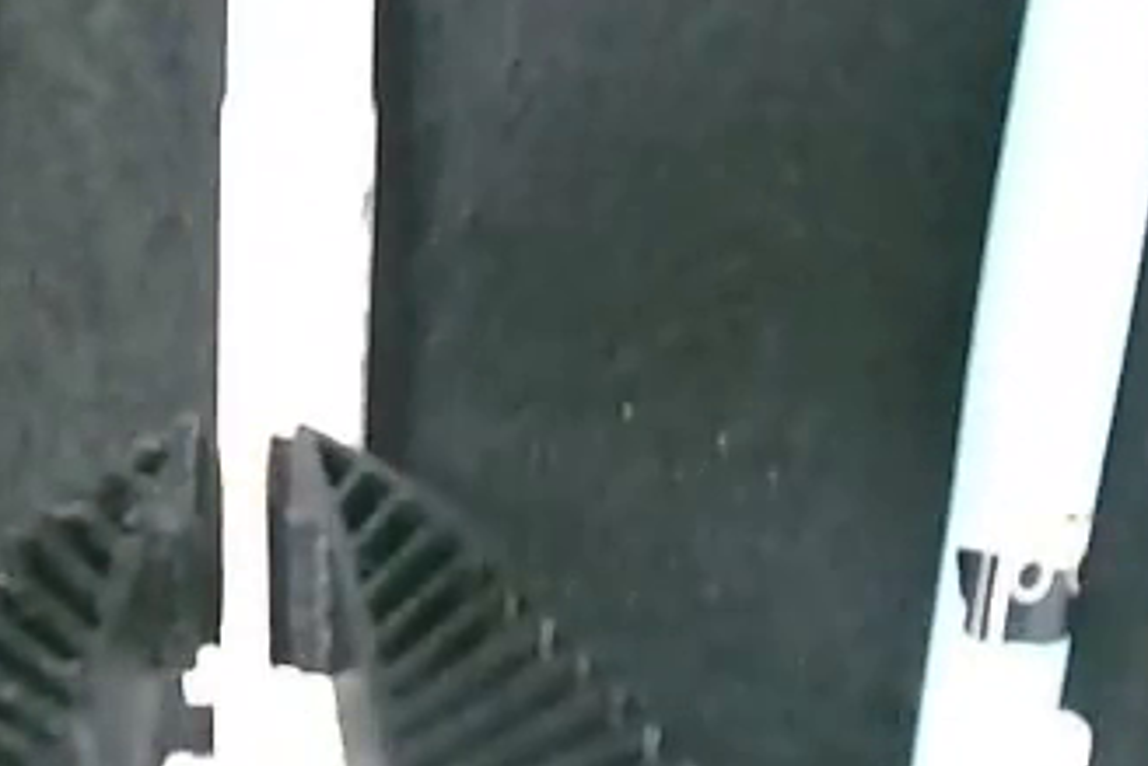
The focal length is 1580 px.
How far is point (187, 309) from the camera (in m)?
0.14
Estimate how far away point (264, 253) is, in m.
0.13
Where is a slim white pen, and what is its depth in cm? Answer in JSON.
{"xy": [1002, 760], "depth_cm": 13.7}
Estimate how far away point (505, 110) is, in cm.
13.2
